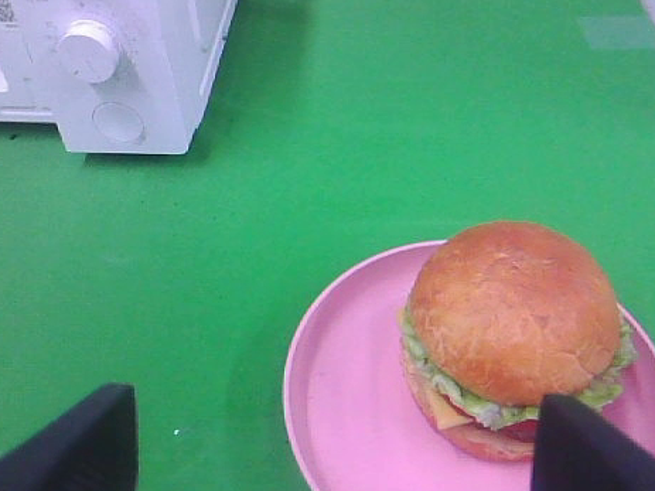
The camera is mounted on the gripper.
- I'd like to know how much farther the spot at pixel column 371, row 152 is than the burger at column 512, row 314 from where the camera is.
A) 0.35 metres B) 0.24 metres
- B) 0.24 metres
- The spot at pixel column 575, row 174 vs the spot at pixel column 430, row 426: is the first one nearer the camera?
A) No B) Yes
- A) No
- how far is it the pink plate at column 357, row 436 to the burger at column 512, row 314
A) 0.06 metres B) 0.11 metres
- B) 0.11 metres
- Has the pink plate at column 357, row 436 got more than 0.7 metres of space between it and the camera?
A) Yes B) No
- B) No
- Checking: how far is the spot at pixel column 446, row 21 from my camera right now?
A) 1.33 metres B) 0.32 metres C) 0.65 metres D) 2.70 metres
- C) 0.65 metres
